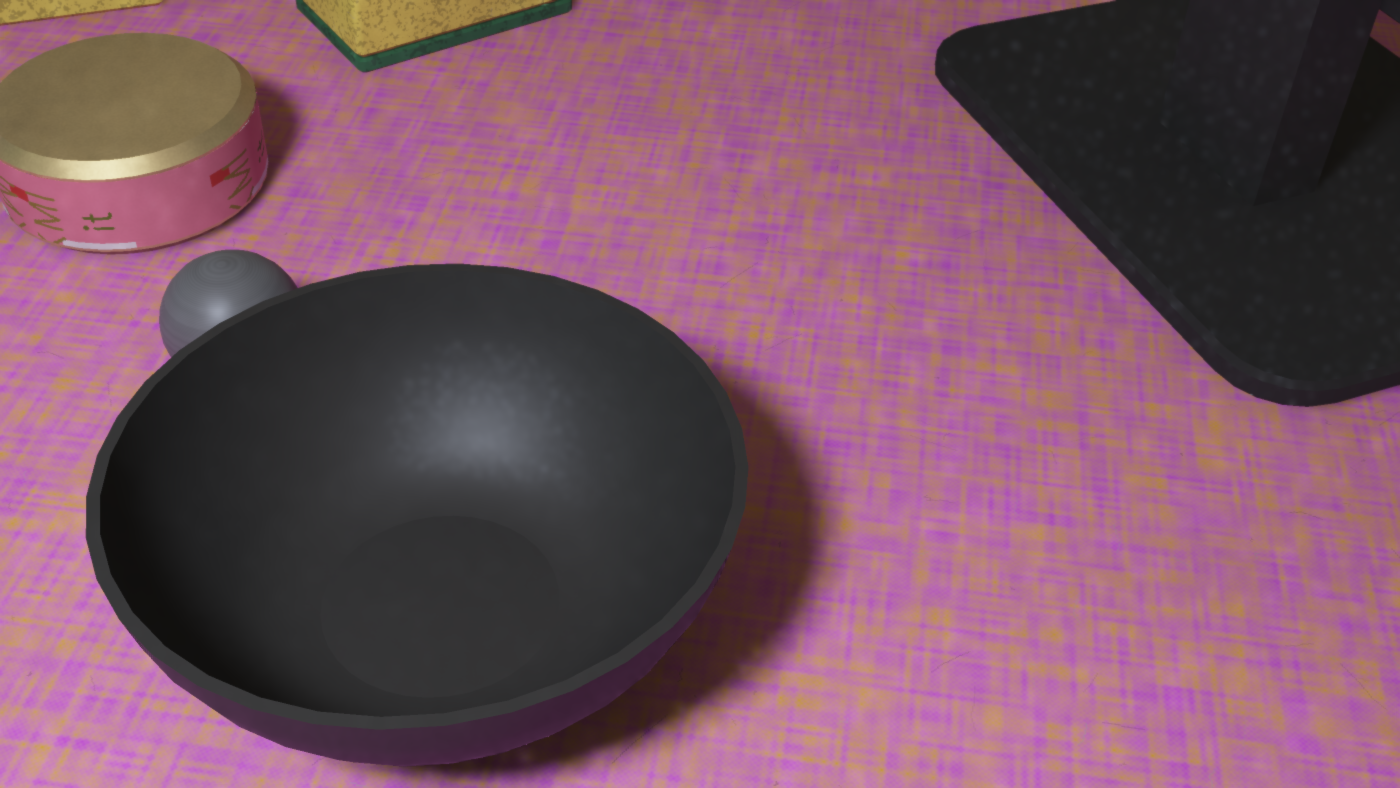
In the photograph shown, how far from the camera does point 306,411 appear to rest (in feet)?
1.357

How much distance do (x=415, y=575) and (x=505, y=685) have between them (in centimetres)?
4.3

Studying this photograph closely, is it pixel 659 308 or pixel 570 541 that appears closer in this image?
pixel 570 541

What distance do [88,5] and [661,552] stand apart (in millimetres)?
364

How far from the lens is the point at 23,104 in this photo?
499mm

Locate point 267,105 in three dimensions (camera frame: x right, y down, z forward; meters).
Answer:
(-0.155, -0.103, 0.568)

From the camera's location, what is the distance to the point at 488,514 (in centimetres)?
41.7

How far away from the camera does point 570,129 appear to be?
1.846 feet

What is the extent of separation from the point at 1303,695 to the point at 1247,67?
219mm

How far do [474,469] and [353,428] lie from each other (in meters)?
0.034

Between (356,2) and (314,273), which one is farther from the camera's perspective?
(356,2)

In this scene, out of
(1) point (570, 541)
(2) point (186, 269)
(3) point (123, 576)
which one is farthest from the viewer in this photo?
(2) point (186, 269)

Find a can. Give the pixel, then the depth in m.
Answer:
(129,143), 0.485 m

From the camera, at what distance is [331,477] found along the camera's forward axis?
1.362 feet

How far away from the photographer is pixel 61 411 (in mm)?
447

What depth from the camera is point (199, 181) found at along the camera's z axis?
49.3cm

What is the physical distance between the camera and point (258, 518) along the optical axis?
400 millimetres

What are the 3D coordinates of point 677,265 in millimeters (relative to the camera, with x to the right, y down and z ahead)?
(-7, -41, 506)
